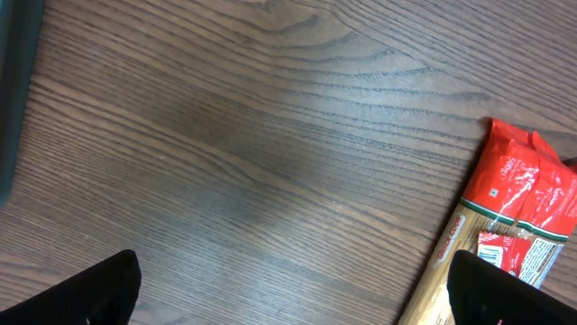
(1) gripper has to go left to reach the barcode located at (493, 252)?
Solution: no
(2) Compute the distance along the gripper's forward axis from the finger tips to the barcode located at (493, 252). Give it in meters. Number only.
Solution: 0.093
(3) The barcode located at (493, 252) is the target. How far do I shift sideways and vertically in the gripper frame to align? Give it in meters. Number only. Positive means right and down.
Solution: [0.151, 0.081]
